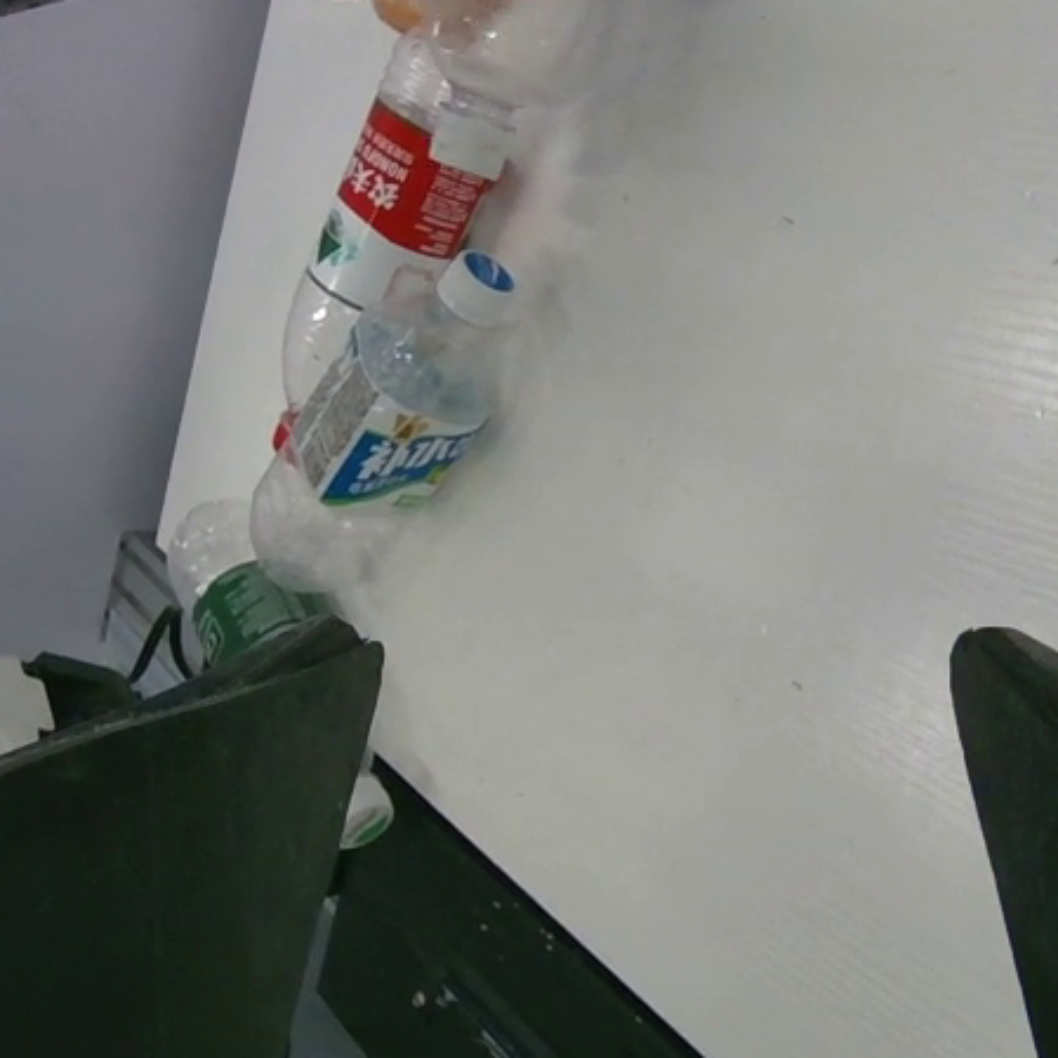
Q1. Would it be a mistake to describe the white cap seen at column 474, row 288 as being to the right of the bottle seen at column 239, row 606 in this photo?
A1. No.

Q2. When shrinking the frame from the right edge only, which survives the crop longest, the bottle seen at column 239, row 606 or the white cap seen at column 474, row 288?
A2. The bottle.

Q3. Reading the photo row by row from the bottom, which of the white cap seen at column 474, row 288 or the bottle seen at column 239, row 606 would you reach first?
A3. The bottle.

